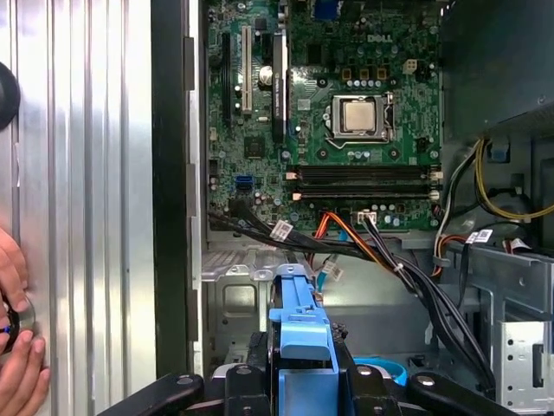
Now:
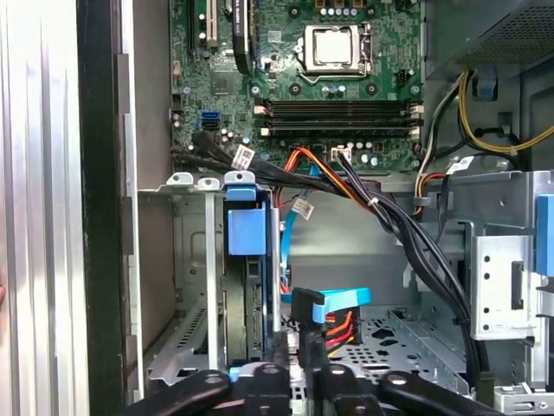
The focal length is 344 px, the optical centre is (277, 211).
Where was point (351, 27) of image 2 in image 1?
[375, 97]
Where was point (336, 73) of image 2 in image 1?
[361, 139]
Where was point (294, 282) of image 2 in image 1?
hidden
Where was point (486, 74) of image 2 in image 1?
[499, 140]
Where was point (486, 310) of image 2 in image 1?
[509, 388]
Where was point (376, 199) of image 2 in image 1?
[402, 265]
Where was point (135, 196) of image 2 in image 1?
[199, 287]
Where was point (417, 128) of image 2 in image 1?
[436, 192]
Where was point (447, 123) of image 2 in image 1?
[464, 183]
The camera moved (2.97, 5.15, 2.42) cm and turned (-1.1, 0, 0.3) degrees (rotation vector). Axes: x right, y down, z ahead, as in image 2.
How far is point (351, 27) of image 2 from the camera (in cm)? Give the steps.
Match in image 1: (375, 97)
Lens distortion: small
Corrected for the turn = (375, 97) rotated by (1.1, 0, -0.3) degrees = (375, 89)
Parallax in y = 89 - 27 = 62 px
Pixels from centre = 89 - 211 = -122 px
Depth = (focal length × move down - pixels from centre × move ahead) / parallax = (344 × 5.15 - (-122) × 2.42) / 62 = (1771.6 - (-295.24)) / 62 = 2066.84 / 62 = 33.3 cm
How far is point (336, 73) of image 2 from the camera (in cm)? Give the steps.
Match in image 1: (361, 139)
Lens distortion: small
Corrected for the turn = (361, 139) rotated by (1.1, 0, -0.3) degrees = (361, 132)
Parallax in y = 132 - 73 = 59 px
Pixels from centre = 132 - 211 = -79 px
Depth = (focal length × move down - pixels from centre × move ahead) / parallax = (344 × 5.15 - (-79) × 2.42) / 59 = (1771.6 - (-191.18)) / 59 = 1962.78 / 59 = 33.3 cm
